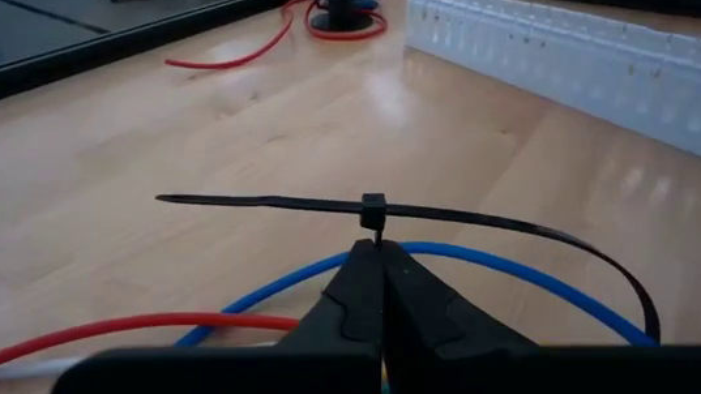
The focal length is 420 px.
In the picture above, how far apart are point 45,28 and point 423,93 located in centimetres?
339.7

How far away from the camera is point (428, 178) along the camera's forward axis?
23.1cm

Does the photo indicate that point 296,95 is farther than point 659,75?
Yes

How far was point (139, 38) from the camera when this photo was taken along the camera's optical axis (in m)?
0.384

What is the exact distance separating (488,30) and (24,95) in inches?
14.27

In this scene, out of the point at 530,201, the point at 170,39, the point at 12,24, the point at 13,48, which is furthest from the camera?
the point at 12,24

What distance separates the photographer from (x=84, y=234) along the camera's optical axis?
7.83 inches

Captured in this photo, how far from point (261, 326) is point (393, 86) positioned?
0.225m

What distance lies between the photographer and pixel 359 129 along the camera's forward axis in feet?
0.890

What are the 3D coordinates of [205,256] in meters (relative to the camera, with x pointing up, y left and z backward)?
(-0.026, 0.064, -0.187)

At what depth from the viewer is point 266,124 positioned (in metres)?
0.279

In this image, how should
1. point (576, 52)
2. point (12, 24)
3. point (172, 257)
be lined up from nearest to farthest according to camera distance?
point (172, 257) → point (576, 52) → point (12, 24)

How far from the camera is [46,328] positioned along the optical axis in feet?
0.520

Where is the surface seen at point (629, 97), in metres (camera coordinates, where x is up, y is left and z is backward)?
(0.061, -0.171, -0.258)

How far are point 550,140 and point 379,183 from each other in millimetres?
115

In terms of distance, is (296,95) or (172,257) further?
(296,95)

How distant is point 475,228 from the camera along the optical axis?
19.9cm

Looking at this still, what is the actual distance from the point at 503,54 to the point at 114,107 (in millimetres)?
291

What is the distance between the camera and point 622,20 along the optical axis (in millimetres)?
448

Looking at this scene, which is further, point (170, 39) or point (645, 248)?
point (170, 39)

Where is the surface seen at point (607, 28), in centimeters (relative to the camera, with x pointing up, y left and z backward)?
(11.9, -18.1, -29.6)

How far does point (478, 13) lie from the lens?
1.058 feet

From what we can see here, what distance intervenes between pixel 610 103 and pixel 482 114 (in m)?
0.078
